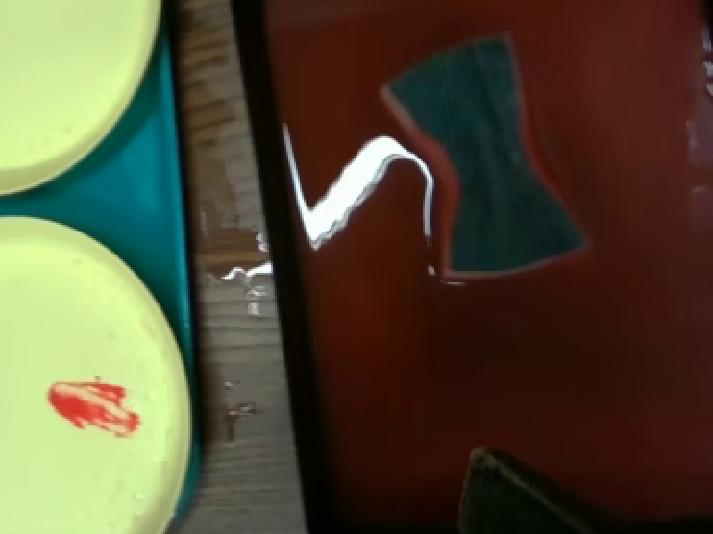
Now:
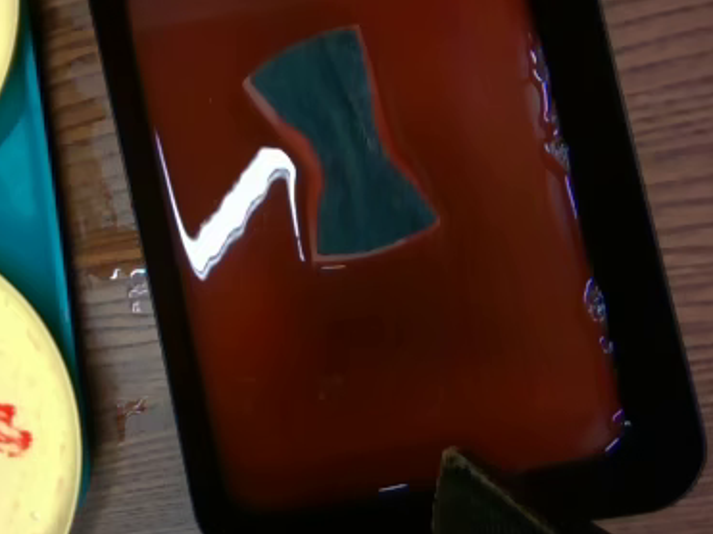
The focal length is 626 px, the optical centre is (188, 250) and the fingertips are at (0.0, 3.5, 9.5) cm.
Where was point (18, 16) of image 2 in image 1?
[156, 17]
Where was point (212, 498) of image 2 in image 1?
[321, 506]
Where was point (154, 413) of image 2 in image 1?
[265, 417]
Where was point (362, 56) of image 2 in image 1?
[512, 66]
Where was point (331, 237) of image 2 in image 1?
[466, 253]
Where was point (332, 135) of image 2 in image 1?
[474, 148]
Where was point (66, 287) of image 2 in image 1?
[187, 284]
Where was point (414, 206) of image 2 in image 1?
[559, 226]
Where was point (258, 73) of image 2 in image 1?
[398, 81]
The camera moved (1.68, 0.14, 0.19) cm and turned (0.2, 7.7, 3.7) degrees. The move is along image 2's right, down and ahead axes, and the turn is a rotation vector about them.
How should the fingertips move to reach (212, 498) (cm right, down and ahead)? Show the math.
Same point in image 1: (321, 506)
Lens distortion: small
Without the rotation = (321, 506) rotated by (-0.2, -7.7, -3.7) degrees = (251, 497)
Shift in x = 251 − 212 = 39 px
Pixels from centre = 251 − 188 = 63 px
Depth = (focal length × move right − pixels from centre × move ahead) ÷ shift = (626 × 1.68 − 63 × 0.19) ÷ 39 = (1051.68 − 11.97) ÷ 39 = 1039.71 ÷ 39 = 26.7 cm
Right of the camera = (x − centre x) × depth ÷ focal length = (212 − 188) × 26.7 ÷ 626 = 1.0 cm
Down from the camera = (y − centre y) × depth ÷ focal length = (498 − 250) × 26.7 ÷ 626 = 10.6 cm
From the fingertips = (right, down, depth) − fingertips = (1.0, 10.6, 26.7) − (0.0, 3.5, 9.5) = (1.0, 7.1, 17.2) cm
Is that point where the fingertips would close? no
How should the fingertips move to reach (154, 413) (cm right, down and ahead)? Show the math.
Same point in image 1: (265, 417)
Lens distortion: small
Without the rotation = (265, 417) rotated by (-0.2, -7.7, -3.7) degrees = (191, 415)
Shift in x = 191 − 154 = 37 px
Pixels from centre = 191 − 188 = 3 px
Depth = (focal length × move right − pixels from centre × move ahead) ÷ shift = (626 × 1.68 − 3 × 0.19) ÷ 37 = (1051.68 − 0.57) ÷ 37 = 1051.11 ÷ 37 = 28.4 cm
Right of the camera = (x − centre x) × depth ÷ focal length = (154 − 188) × 28.4 ÷ 626 = -1.5 cm
Down from the camera = (y − centre y) × depth ÷ focal length = (413 − 250) × 28.4 ÷ 626 = 7.4 cm
From the fingertips = (right, down, depth) − fingertips = (-1.5, 7.4, 28.4) − (0.0, 3.5, 9.5) = (-1.5, 3.9, 18.9) cm
Is that point where the fingertips would close? no
